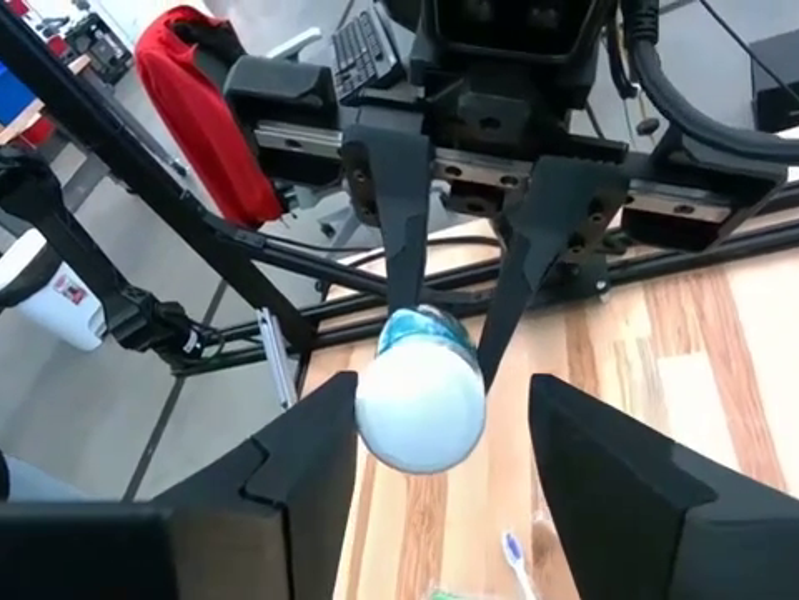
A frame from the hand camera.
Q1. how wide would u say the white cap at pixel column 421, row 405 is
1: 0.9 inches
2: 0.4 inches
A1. 1

